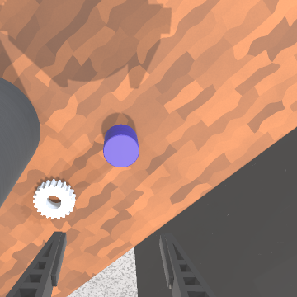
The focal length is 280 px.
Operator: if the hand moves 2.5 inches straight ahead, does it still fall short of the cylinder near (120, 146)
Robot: yes
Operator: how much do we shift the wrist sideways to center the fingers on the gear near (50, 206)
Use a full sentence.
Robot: To be in line with the gear near (50, 206), the fingertips should slide 5.4 centimetres to the left.
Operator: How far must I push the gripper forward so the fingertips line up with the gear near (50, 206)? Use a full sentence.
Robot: The forward distance from the fingertips along the tool axis to the gear near (50, 206) is 10.3 centimetres.
